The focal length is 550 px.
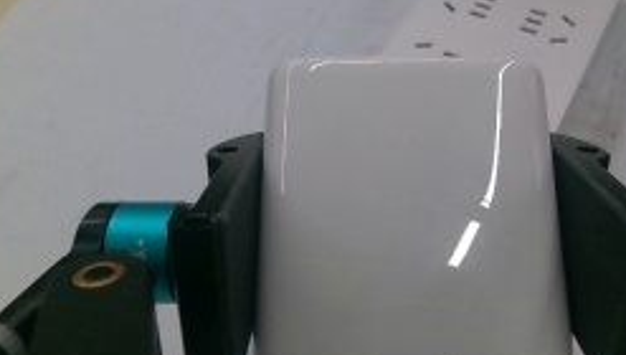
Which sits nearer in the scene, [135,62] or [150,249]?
[150,249]

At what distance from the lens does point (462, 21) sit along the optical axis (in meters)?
0.26

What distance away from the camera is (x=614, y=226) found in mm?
72

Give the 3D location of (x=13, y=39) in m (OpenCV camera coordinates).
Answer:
(-0.181, -0.084, 0.346)

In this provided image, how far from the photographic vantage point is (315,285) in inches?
3.52

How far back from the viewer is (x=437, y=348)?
0.09 meters

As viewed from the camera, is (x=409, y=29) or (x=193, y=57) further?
(x=193, y=57)

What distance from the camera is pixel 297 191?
0.09 m

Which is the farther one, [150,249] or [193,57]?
[193,57]

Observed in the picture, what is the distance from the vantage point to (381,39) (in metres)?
0.30

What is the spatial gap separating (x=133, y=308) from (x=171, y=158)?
218mm

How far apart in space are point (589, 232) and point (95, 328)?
0.223 ft

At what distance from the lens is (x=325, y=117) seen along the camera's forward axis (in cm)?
9.4

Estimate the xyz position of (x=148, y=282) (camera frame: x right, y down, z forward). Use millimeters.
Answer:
(-20, 13, 71)

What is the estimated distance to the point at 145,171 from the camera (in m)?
0.28

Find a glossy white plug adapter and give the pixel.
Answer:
(404, 214)

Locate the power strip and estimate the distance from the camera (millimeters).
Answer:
(525, 6), 255 millimeters

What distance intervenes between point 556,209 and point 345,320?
0.128 ft

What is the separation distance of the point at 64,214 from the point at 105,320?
0.23 m
